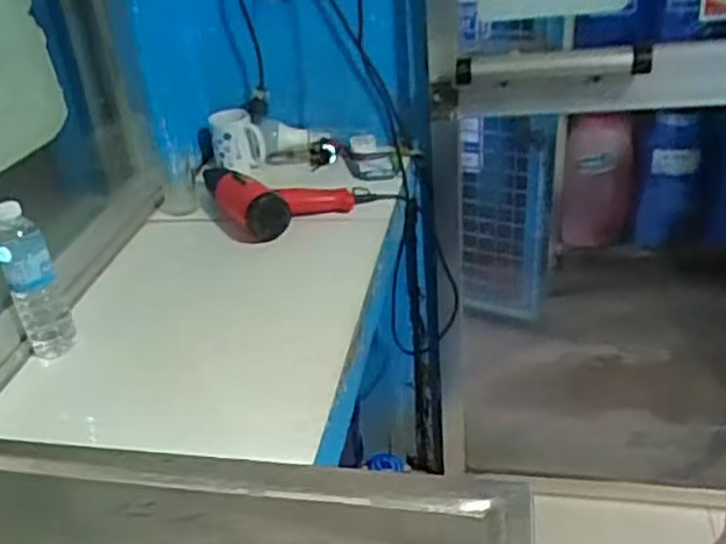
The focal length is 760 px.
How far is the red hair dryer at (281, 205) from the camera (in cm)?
124.3
